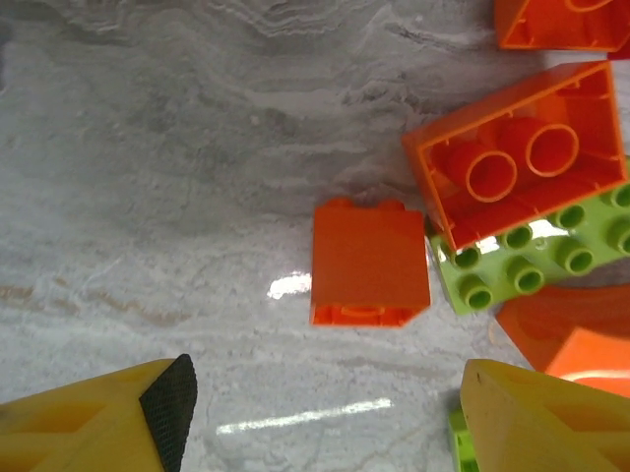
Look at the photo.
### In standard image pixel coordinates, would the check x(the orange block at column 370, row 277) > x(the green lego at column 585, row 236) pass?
no

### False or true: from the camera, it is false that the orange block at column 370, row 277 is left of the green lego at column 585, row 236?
false

